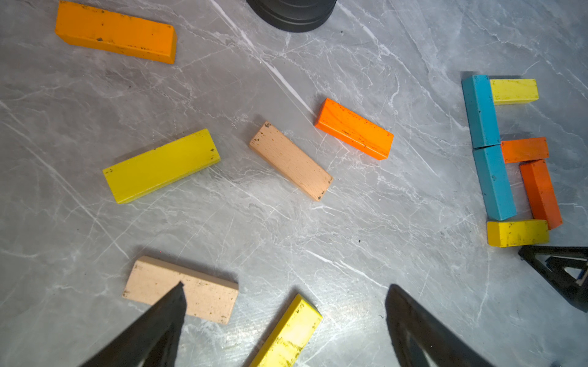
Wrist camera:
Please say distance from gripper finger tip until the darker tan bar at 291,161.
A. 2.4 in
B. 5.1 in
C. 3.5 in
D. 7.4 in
B. 5.1 in

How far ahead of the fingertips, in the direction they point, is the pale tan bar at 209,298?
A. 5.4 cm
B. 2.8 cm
A. 5.4 cm

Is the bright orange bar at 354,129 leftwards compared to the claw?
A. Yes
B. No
B. No

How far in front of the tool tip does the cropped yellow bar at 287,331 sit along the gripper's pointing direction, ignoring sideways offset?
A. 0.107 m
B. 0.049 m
B. 0.049 m

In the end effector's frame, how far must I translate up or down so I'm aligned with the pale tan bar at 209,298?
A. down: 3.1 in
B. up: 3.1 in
A. down: 3.1 in

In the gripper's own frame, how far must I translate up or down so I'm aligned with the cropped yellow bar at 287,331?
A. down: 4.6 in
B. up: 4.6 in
A. down: 4.6 in

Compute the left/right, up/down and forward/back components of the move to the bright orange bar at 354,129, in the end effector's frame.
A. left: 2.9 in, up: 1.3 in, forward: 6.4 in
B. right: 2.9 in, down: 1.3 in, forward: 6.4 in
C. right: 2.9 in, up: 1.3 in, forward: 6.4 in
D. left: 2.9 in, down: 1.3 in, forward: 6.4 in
C. right: 2.9 in, up: 1.3 in, forward: 6.4 in

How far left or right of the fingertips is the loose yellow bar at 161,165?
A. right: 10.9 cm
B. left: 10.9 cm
B. left: 10.9 cm

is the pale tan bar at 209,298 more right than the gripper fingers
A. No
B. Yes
A. No

